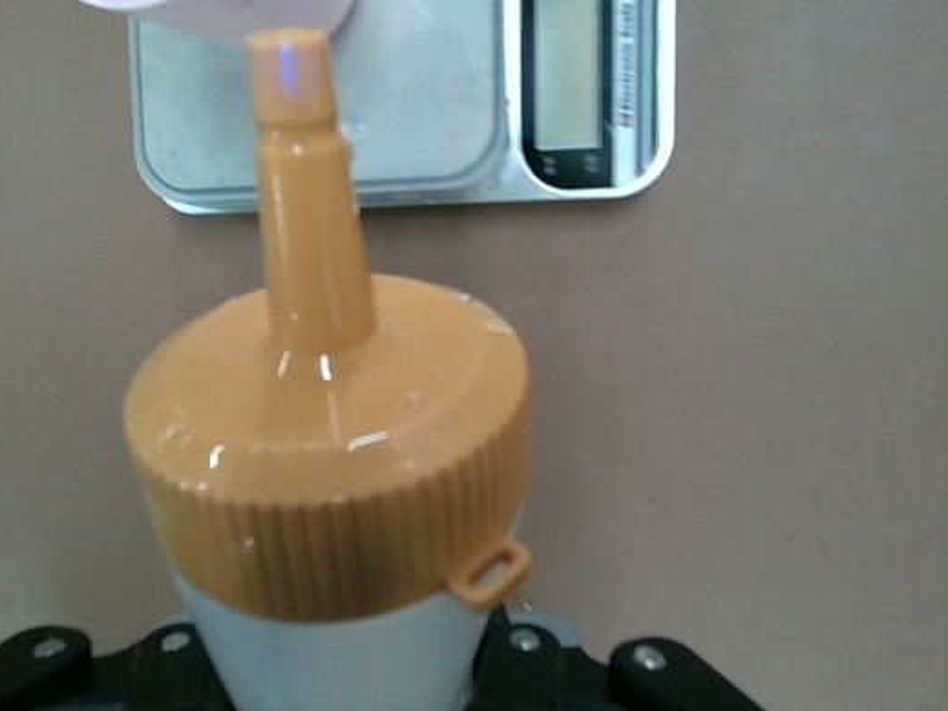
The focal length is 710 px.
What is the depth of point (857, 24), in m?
0.24
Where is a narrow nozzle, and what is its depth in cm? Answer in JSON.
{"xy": [313, 240], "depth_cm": 8.0}
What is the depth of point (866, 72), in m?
0.24
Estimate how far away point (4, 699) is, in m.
0.10
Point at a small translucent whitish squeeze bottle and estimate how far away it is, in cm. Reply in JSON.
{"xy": [326, 430], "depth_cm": 7.7}
